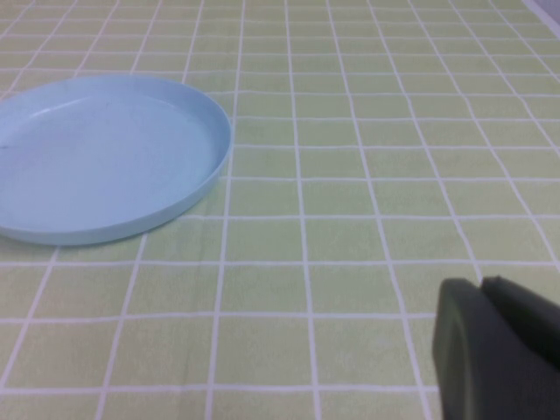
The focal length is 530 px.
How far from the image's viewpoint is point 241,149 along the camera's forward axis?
0.416 meters

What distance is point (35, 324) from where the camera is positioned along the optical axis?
0.289 m

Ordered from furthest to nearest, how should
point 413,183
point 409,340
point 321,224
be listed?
point 413,183, point 321,224, point 409,340

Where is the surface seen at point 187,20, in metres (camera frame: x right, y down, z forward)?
(-0.102, -0.227, 0.603)

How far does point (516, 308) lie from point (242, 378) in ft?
0.619

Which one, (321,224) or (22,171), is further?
(22,171)

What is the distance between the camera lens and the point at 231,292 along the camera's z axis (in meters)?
0.308

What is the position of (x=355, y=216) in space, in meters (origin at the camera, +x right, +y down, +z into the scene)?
(0.052, -0.003, 0.359)

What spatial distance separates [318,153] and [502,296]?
0.317 m

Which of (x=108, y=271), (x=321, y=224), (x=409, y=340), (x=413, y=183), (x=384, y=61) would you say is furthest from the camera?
(x=384, y=61)

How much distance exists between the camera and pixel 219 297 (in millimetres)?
305

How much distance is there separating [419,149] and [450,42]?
0.706ft

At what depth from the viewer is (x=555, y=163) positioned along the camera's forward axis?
0.410m

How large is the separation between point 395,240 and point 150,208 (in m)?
0.165

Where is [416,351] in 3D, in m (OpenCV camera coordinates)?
(0.073, 0.068, 0.281)

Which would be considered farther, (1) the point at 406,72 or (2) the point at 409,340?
(1) the point at 406,72

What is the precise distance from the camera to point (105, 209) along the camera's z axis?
0.358 meters

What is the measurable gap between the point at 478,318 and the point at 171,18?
0.589 m

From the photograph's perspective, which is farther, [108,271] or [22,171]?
[22,171]

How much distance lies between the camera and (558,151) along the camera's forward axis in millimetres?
422

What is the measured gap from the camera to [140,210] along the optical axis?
1.176 ft

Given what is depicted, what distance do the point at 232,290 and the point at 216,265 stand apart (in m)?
0.022

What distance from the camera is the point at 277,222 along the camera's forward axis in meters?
0.353
